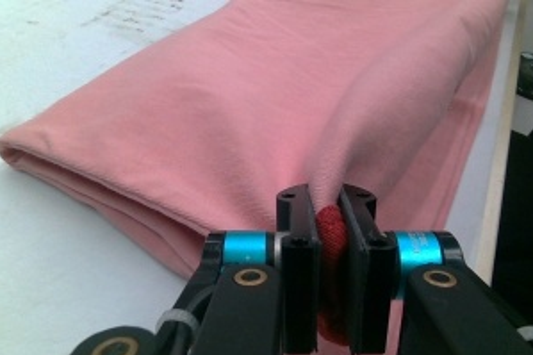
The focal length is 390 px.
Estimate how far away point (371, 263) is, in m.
0.08
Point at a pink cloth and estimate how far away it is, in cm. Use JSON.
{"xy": [323, 93], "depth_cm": 20.8}
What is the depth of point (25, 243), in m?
0.14
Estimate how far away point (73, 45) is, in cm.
23.5
